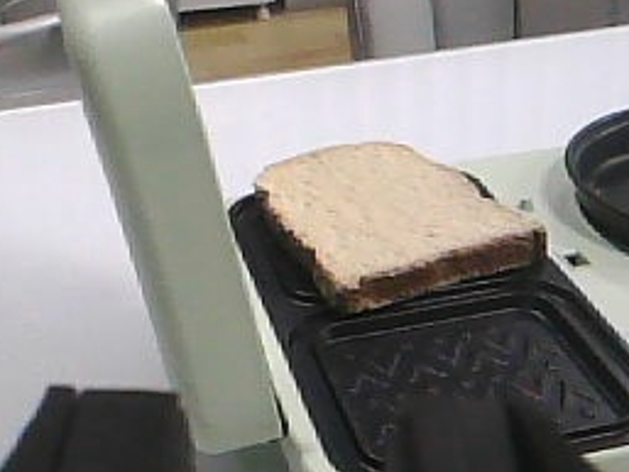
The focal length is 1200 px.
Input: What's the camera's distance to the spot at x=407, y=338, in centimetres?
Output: around 51.5 cm
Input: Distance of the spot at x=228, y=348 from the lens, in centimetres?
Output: around 37.4 cm
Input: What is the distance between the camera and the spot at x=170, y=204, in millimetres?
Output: around 347 mm
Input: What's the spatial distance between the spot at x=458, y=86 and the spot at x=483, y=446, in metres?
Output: around 0.830 m
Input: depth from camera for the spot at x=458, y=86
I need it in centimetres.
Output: around 91.6 cm
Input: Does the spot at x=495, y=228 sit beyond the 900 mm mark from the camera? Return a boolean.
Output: false
